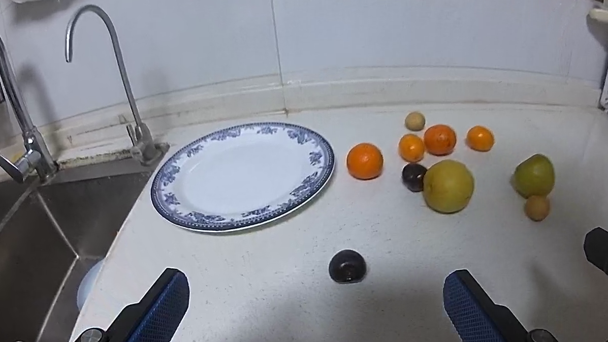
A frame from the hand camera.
**I need the 3D location of the tap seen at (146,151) in the camera's coordinate frame (x forward, y left, z up). What is it in cm?**
[43.0, 26.3, 4.8]

